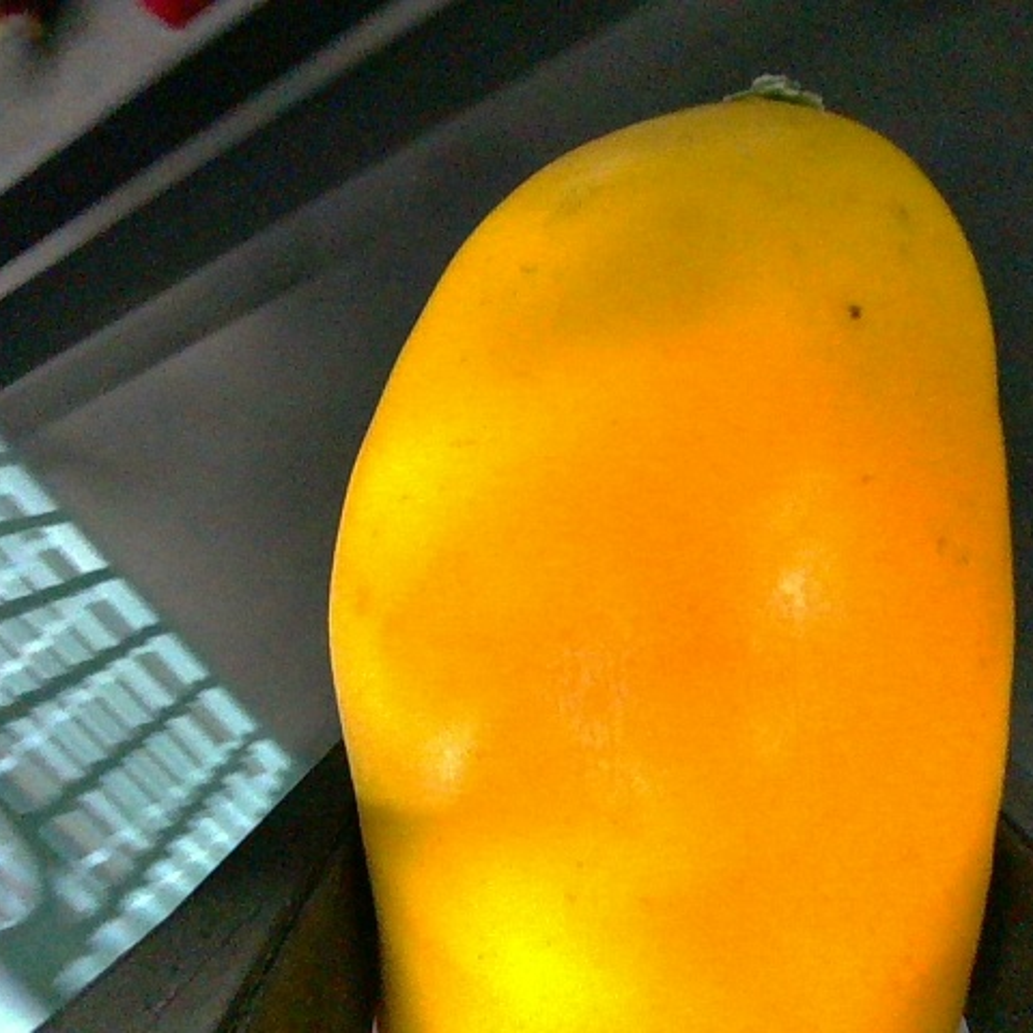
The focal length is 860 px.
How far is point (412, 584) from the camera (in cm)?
6.7
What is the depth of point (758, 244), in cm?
6.5
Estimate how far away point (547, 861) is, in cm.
6.3
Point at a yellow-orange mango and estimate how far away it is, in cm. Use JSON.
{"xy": [683, 605], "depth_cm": 6.2}
